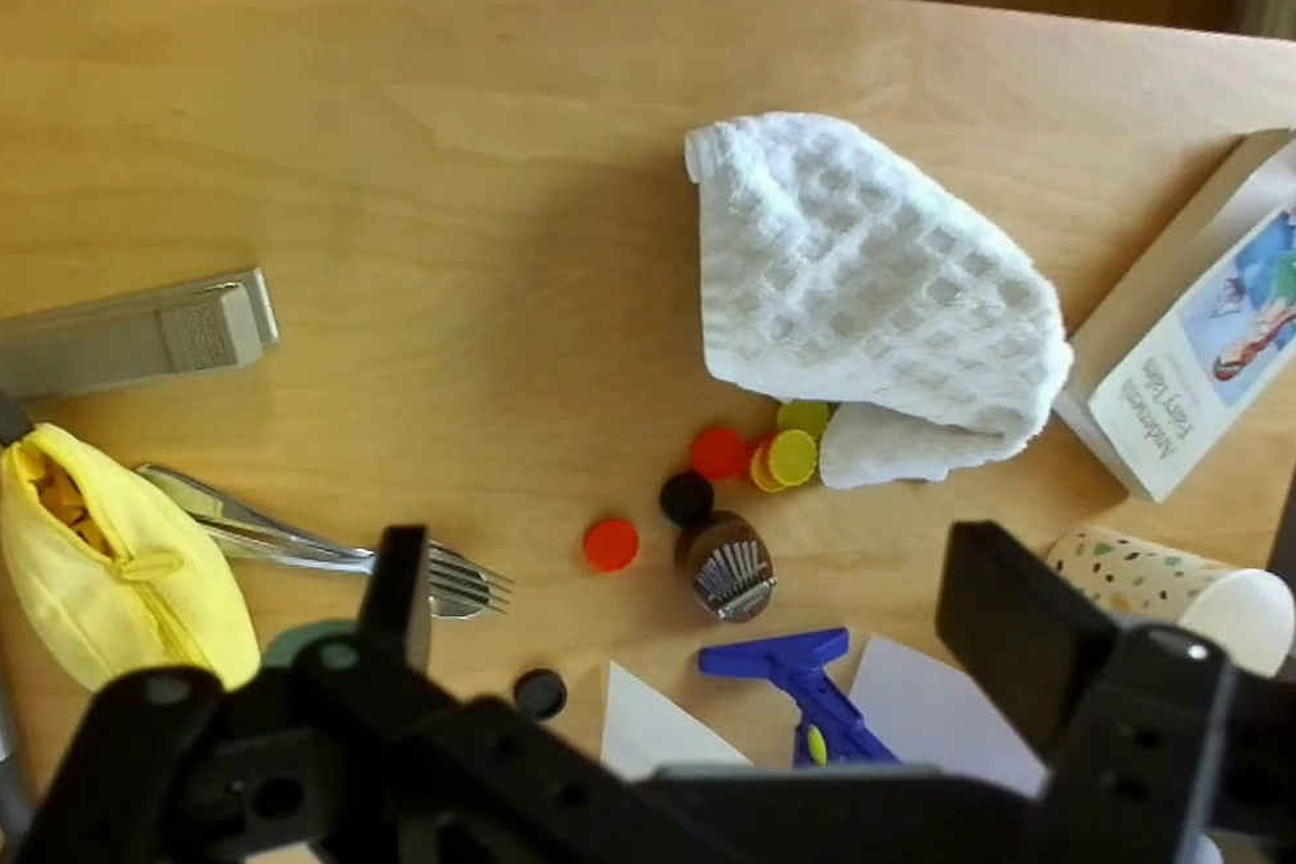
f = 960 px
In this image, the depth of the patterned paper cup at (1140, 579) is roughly 58.6 cm.
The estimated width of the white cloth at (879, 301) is 15.9 cm.
